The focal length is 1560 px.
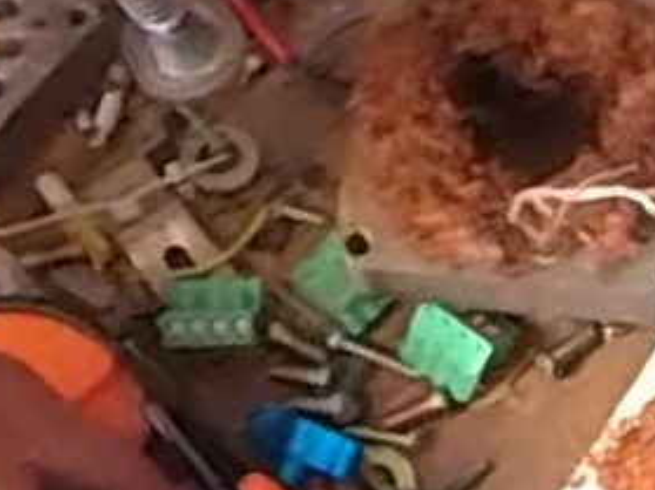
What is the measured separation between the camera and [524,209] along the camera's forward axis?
333 millimetres

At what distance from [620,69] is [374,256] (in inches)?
2.72

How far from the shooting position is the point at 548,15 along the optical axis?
0.357 metres

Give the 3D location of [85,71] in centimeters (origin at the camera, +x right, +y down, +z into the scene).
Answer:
(-5.9, -4.3, 40.9)

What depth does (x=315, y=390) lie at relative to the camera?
37.1 cm

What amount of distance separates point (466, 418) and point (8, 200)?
0.126 meters

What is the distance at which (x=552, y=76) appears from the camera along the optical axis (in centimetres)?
36.0

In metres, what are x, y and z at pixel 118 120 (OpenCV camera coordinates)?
(-0.051, -0.031, 0.409)

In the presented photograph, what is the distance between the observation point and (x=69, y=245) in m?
0.394

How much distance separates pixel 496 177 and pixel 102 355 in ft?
0.320

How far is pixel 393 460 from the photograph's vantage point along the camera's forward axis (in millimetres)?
366

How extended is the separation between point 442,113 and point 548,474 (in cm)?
8.9

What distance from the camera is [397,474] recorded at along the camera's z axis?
36.5 cm

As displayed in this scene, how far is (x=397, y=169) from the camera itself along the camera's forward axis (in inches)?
13.55

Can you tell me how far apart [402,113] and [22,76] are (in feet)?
0.349

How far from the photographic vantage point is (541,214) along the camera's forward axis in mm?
332

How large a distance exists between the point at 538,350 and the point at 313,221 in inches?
2.54

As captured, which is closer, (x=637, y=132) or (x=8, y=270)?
(x=637, y=132)

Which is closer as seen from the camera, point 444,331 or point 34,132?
point 444,331

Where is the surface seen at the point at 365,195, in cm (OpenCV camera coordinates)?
(0.9, -1.1, 34.9)

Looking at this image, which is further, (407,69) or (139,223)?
(139,223)
